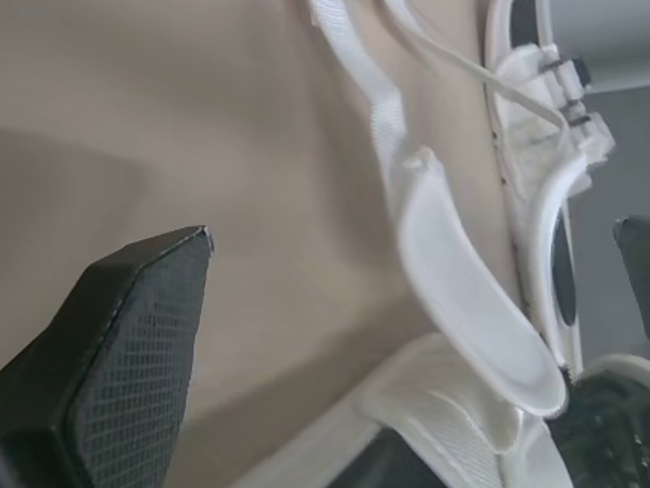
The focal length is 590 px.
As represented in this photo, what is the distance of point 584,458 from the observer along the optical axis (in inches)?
10.22

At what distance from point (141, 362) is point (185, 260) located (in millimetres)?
22

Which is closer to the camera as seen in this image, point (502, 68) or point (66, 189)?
point (66, 189)

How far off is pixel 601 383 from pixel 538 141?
0.166 m

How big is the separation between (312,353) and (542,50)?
30.7 cm

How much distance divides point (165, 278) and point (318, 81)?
0.129 meters

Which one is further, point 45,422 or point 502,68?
point 502,68

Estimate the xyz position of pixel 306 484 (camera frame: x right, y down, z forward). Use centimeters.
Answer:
(-0.4, 5.3, 13.2)

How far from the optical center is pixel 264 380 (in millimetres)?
162

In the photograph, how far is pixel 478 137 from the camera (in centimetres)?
39.1

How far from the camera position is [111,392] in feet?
0.218

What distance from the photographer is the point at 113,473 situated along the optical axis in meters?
0.066

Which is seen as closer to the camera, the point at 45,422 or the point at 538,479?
the point at 45,422

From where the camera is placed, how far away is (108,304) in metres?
0.070

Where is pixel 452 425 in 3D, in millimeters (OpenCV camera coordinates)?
(36, 50, 164)

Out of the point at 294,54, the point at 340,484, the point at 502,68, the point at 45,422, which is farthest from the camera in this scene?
the point at 502,68

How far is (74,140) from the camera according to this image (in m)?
0.115

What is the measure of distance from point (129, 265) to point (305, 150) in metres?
0.113

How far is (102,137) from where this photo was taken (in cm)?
12.1

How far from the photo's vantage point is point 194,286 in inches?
3.79

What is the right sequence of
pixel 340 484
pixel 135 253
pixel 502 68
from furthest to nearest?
pixel 502 68
pixel 340 484
pixel 135 253

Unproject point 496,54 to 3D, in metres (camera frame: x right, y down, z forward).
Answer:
(0.110, -0.122, 0.368)
